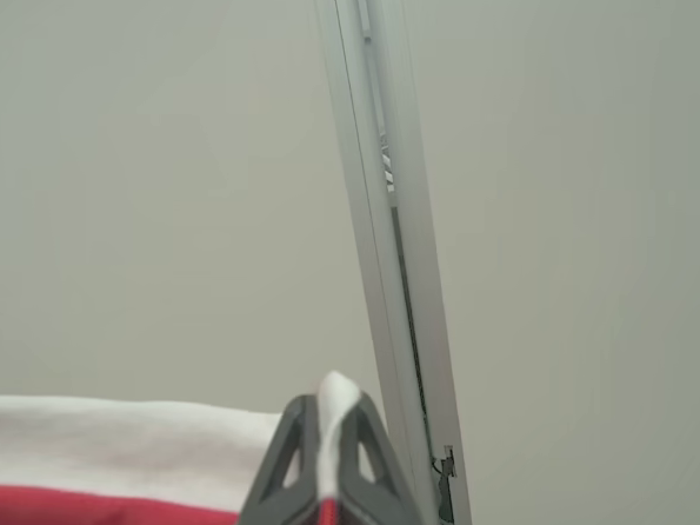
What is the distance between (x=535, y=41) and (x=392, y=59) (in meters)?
0.120

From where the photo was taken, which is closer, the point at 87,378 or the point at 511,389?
the point at 511,389

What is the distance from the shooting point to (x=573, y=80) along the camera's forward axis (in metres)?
0.501

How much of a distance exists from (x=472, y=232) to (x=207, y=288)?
11.07 inches

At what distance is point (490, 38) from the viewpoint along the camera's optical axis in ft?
1.700

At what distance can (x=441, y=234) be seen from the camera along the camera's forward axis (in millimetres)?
552

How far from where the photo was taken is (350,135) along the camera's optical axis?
0.568 m

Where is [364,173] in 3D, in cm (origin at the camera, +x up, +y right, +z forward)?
(8.2, 1.2, 56.7)

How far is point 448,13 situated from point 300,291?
10.91 inches

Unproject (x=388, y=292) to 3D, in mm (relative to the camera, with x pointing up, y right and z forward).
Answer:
(-30, 37, 566)

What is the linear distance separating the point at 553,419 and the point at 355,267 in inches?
9.18

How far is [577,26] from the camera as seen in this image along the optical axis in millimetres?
494

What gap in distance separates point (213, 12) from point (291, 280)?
26.9cm

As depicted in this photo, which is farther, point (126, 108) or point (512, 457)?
point (126, 108)

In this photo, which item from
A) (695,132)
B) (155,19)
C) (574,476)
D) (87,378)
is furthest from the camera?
(87,378)

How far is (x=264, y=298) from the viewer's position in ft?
1.978

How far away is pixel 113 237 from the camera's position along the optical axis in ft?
2.149

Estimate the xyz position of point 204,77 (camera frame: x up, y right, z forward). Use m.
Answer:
(0.183, -0.147, 0.608)

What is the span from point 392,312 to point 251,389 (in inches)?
7.05

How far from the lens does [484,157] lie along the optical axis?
53.3 centimetres

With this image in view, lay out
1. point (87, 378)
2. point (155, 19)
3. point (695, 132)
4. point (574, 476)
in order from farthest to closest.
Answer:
point (87, 378) → point (155, 19) → point (574, 476) → point (695, 132)

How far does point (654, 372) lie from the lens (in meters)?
0.495

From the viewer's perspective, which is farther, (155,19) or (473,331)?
(155,19)
